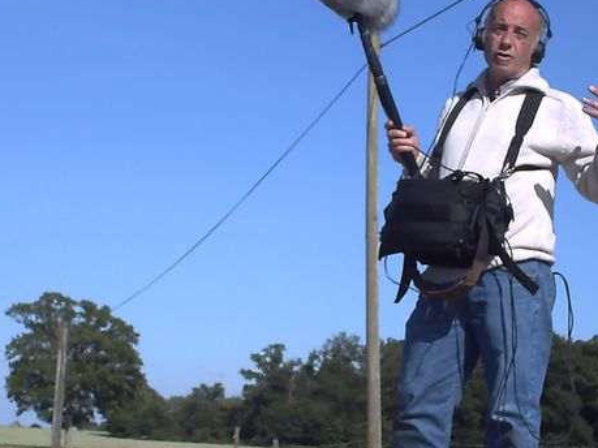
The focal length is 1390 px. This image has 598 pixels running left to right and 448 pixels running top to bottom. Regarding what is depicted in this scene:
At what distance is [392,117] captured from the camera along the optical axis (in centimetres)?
574

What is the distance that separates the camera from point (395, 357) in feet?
256

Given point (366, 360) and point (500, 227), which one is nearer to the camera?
point (500, 227)

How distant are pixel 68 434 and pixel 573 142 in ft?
230

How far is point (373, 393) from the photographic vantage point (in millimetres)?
20433

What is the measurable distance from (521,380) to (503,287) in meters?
0.37

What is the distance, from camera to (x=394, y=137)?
5621 mm

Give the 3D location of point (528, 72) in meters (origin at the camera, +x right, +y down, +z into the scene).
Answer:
(0.95, -0.63, 5.85)

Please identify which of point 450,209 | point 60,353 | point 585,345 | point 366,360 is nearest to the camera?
point 450,209

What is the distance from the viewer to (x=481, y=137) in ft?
18.7

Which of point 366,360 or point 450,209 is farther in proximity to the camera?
point 366,360

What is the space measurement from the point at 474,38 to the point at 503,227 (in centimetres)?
98

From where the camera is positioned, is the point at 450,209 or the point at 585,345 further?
the point at 585,345

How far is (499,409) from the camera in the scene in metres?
5.46

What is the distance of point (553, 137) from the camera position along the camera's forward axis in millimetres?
5607

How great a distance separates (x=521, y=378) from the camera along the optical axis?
5457 millimetres

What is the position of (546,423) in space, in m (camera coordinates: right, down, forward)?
(9.73, 7.87, 55.16)

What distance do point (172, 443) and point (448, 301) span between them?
6691 centimetres

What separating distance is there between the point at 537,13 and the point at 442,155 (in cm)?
72

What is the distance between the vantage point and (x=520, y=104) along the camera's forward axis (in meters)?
5.67

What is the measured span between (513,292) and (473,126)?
723mm

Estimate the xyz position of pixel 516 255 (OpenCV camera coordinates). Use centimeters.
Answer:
(85, 13, 550)

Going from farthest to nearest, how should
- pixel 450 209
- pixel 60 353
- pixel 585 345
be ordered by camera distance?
1. pixel 585 345
2. pixel 60 353
3. pixel 450 209
